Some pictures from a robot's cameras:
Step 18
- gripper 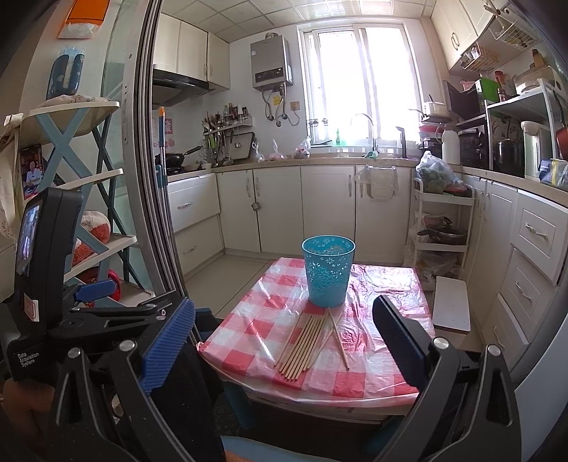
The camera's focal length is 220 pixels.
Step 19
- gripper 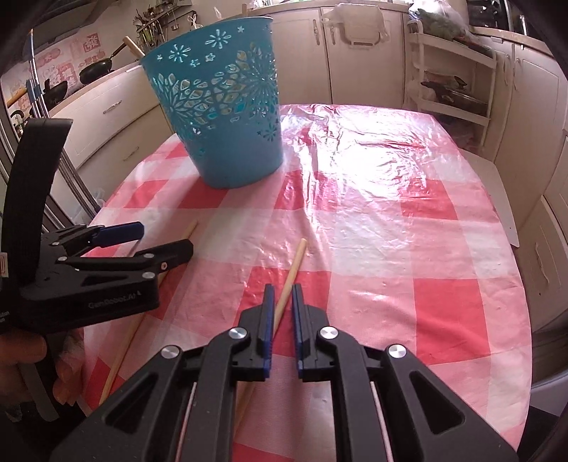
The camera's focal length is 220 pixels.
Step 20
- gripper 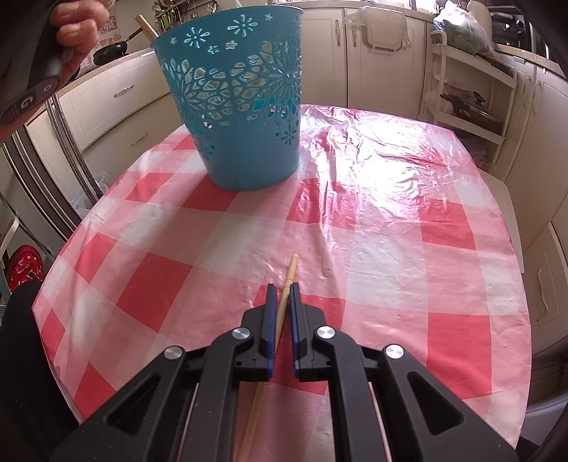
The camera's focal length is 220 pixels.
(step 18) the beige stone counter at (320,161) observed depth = 1.363 m.
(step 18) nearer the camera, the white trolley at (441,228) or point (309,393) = Point (309,393).
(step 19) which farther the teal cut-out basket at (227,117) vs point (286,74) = Point (286,74).
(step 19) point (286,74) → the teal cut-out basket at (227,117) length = 1.026 m.
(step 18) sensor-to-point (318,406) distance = 0.290 m.
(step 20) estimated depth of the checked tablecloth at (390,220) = 0.157 m.
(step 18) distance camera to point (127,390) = 0.041 m.
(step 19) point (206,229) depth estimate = 0.183 m.
